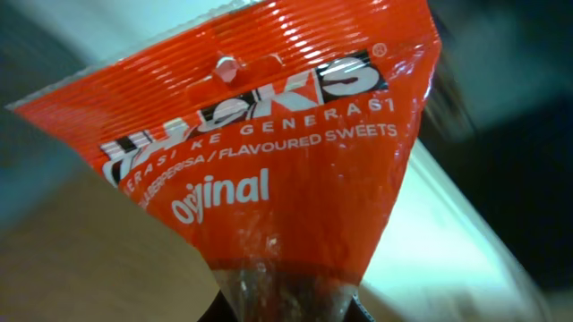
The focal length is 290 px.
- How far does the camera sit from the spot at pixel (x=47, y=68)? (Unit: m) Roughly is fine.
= 0.46
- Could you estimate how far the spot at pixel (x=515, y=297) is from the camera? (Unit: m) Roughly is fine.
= 0.74
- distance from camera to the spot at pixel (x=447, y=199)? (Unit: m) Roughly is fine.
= 0.60
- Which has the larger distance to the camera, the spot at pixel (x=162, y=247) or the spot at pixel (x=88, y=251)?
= spot at pixel (x=162, y=247)
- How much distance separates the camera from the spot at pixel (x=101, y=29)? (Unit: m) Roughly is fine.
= 0.53
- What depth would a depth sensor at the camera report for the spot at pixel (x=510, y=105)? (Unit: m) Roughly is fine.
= 0.46
